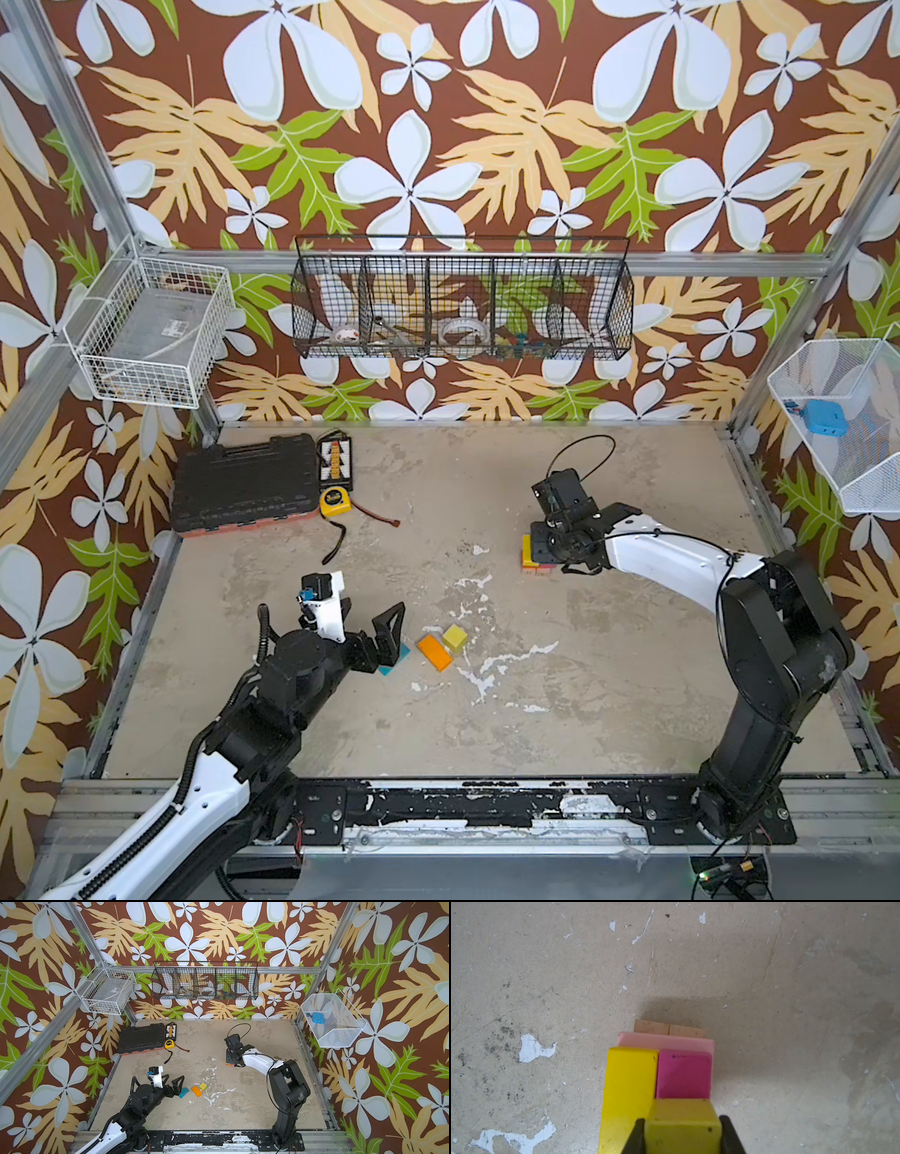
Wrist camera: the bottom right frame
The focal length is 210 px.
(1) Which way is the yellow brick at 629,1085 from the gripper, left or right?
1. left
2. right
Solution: 1
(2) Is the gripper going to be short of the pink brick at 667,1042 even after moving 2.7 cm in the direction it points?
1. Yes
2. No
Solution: 1
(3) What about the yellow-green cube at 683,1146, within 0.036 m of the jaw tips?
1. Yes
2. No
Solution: 1
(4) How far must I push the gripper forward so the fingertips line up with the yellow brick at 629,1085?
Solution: 24 mm.
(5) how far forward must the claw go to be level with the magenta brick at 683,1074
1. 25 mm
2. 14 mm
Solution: 1
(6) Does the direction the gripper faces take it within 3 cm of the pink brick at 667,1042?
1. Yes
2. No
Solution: 1
